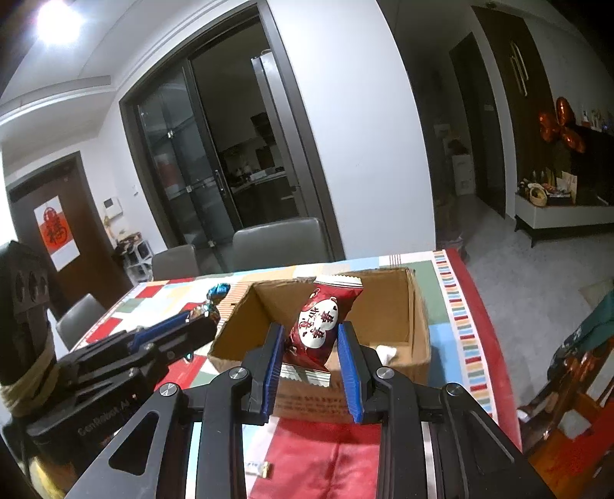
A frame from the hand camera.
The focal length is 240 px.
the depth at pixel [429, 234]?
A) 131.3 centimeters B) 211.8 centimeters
A
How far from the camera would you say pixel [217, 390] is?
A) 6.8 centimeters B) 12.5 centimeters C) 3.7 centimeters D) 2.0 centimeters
A
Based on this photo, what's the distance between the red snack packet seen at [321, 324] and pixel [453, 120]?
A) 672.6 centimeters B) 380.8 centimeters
B
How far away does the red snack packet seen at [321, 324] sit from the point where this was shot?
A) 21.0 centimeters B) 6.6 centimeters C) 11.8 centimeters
C
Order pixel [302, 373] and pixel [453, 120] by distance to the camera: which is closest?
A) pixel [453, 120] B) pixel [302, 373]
B
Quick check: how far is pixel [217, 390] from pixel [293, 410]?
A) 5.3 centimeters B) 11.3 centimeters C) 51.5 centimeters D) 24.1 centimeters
D
